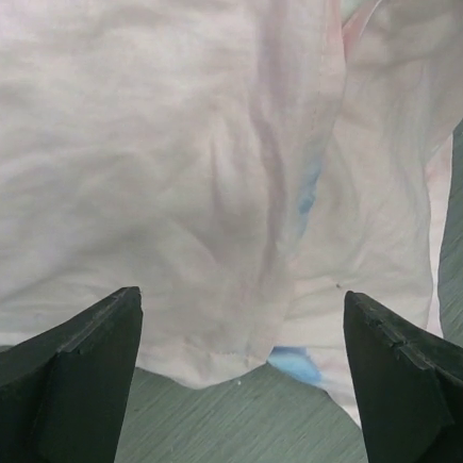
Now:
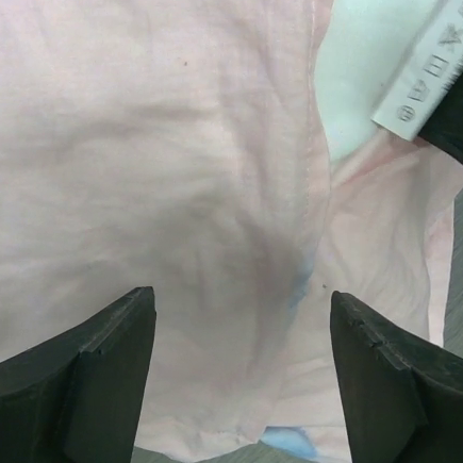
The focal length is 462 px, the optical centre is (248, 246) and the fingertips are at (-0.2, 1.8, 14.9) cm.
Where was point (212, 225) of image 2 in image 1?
[228, 119]
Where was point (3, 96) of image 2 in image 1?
out of view
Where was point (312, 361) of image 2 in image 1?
[320, 278]
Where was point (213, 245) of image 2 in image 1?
[228, 139]
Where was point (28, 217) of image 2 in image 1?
[60, 104]
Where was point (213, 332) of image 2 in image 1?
[231, 239]
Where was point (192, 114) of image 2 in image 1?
[216, 4]
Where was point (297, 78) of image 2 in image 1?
out of view
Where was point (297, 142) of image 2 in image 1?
[311, 35]
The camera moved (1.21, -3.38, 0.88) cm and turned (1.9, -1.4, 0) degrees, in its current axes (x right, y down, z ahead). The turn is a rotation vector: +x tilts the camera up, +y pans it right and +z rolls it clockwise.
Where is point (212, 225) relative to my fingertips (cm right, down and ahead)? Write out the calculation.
In image 1: (228, 119)
Lens distortion: small
With the camera's turn undone = (228, 119) rotated by (-1.9, 1.4, 0) degrees = (239, 135)
Shift in y = 135 - 225 = -90 px
Pixels from centre = 135 - 246 = -111 px
Depth = (focal length * move down - pixels from centre * move ahead) / shift = (462 * (-3.38) - (-111) * 0.88) / (-90) = (-1561.56 - (-97.68)) / (-90) = -1463.88 / (-90) = 16.3 cm
Right of the camera = (x - centre x) * depth / focal length = (212 - 248) * 16.3 / 462 = -1.3 cm
Down from the camera = (y - centre y) * depth / focal length = (225 - 246) * 16.3 / 462 = -0.7 cm
From the fingertips = (right, down, depth) - fingertips = (-1.3, -0.7, 16.3) - (-0.2, 1.8, 14.9) = (-1.1, -2.5, 1.4) cm
If I closed now, would that point be between the fingertips? no
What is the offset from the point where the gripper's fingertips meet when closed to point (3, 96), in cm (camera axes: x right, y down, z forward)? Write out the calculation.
In image 1: out of view, so can't triangulate
Estimated depth ~ 13.8 cm
Right of the camera = (x - centre x) * depth / focal length = (3 - 248) * 13.8 / 462 = -7.3 cm
Down from the camera = (y - centre y) * depth / focal length = (96 - 246) * 13.8 / 462 = -4.5 cm
From the fingertips = (right, down, depth) - fingertips = (-7.3, -4.5, 13.8) - (-0.2, 1.8, 14.9) = (-7.1, -6.3, -1.1) cm
If I closed now, would that point be between the fingertips? no
